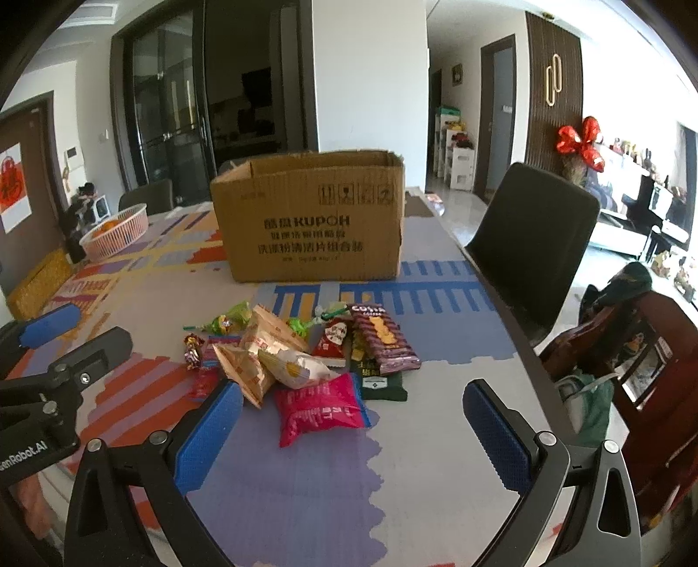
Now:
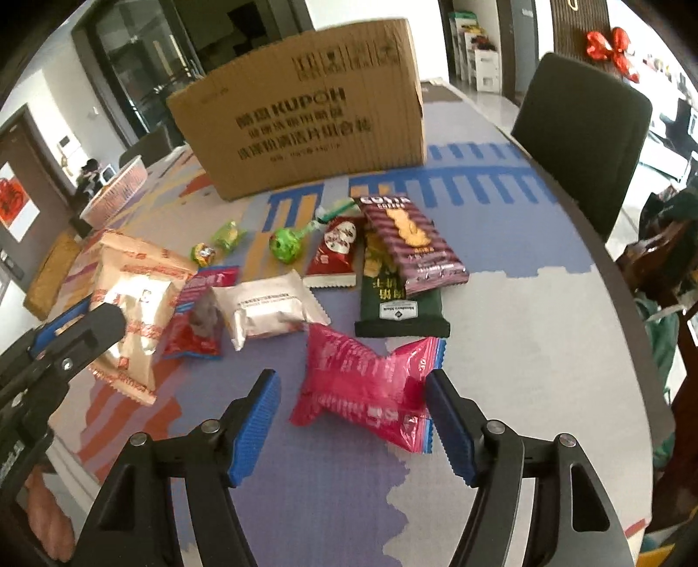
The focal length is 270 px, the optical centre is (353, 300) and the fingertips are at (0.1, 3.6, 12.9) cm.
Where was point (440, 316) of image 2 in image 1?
[401, 387]
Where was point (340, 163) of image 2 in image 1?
[335, 272]
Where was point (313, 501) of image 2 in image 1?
[315, 503]
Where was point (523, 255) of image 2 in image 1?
[461, 349]
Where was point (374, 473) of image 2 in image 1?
[359, 483]
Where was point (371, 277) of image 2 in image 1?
[357, 360]
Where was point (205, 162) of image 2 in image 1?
[228, 245]
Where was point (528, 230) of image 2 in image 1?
[467, 331]
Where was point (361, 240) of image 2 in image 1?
[349, 335]
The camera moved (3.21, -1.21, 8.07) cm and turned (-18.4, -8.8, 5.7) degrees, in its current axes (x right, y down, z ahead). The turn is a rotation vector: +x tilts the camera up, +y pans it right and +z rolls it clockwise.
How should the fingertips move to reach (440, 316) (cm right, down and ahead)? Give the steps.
Same point in image 1: (401, 387)
Lens distortion: too large to triangulate
Estimated depth ≈ 14.0 cm
Right of the camera ≈ 4.7 cm
Down from the camera ≈ 0.9 cm
From the fingertips = (right, down, depth) - fingertips = (4.7, 0.9, 14.0) - (0.1, 3.6, 12.9) = (4.6, -2.7, 1.1) cm
If I closed now, would that point be between the fingertips? no
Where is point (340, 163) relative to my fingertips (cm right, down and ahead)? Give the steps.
Same point in image 1: (335, 272)
Lens distortion: small
Corrected for the turn = (335, 272) rotated by (18.4, 8.8, -5.7) degrees = (370, 178)
Disparity in x = 370 - 340 = 30 px
Pixels from centre = 370 - 353 = 17 px
Depth = (focal length · move right - pixels from centre · move ahead) / disparity = (270 · 3.21 - 17 · 8.07) / 30 = (866.7 - 137.19) / 30 = 729.51 / 30 = 24.3 cm
Right of the camera ≈ -1.3 cm
Down from the camera ≈ -13.6 cm
From the fingertips = (right, down, depth) - fingertips = (-1.3, -13.6, 24.3) - (0.1, 3.6, 12.9) = (-1.4, -17.2, 11.4) cm
If I closed now, would that point be between the fingertips? no
